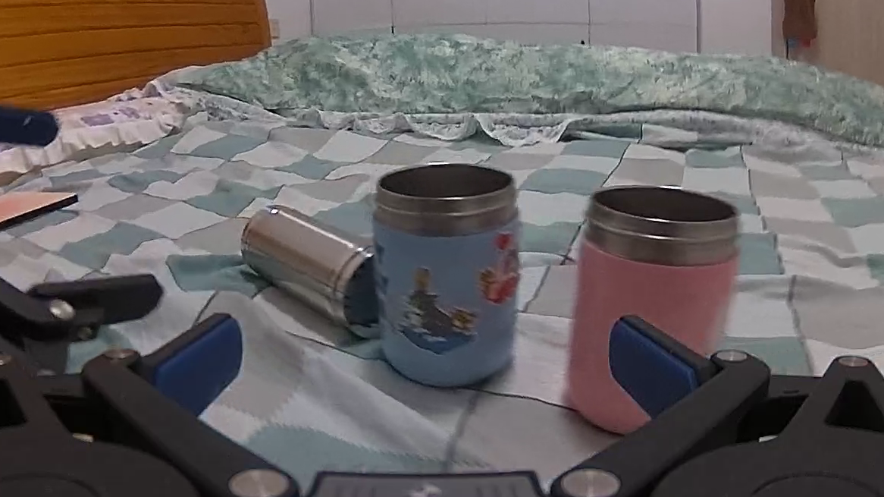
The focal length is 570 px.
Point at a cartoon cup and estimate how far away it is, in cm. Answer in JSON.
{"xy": [444, 280], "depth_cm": 28.8}
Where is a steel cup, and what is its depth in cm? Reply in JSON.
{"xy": [305, 263], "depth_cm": 39.3}
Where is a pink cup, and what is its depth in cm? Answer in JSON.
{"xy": [653, 290], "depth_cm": 23.3}
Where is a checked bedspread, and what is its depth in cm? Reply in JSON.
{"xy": [882, 245], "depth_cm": 44.8}
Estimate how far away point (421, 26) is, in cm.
241.0
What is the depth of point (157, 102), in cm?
120.3
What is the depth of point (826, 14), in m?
1.740
